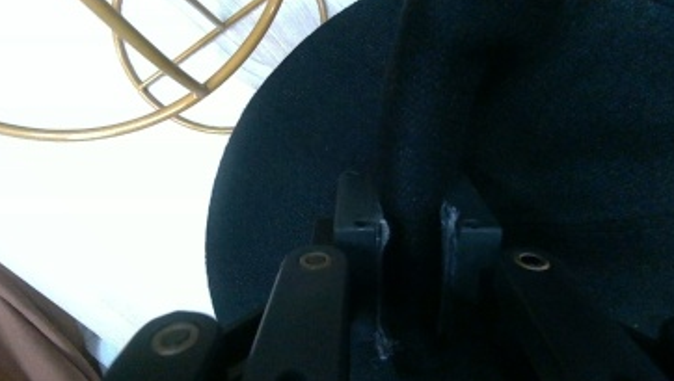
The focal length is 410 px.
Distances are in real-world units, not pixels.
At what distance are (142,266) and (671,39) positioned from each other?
0.36m

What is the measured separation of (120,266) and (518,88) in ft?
1.08

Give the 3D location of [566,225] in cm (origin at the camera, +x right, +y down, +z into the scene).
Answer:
(7.3, 1.1, 12.5)

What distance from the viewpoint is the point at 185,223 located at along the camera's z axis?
13.03 inches

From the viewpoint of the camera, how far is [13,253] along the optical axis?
336 millimetres

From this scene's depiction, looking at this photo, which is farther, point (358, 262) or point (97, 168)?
point (97, 168)

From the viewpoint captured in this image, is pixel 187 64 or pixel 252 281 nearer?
pixel 252 281

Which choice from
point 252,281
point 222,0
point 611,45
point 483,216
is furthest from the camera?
point 222,0

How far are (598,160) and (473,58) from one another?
0.206 feet

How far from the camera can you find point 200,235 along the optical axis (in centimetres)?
33.2

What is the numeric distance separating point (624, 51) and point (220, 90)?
269 mm

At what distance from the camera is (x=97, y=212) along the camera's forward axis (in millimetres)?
330

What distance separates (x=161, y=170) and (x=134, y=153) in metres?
0.02

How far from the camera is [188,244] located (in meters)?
0.33

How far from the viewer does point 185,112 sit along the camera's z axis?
1.034ft

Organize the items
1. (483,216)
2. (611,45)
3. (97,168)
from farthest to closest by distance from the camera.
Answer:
(97,168) > (611,45) > (483,216)

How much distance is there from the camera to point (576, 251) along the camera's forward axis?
126 mm

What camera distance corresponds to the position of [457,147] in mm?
90

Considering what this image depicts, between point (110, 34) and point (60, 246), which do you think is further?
point (60, 246)

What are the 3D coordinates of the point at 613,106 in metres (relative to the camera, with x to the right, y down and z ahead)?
(0.082, -0.025, 0.114)

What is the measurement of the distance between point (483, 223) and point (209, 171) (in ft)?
0.92

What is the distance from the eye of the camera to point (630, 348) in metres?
0.05

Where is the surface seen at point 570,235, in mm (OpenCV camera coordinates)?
(75, 14, 125)
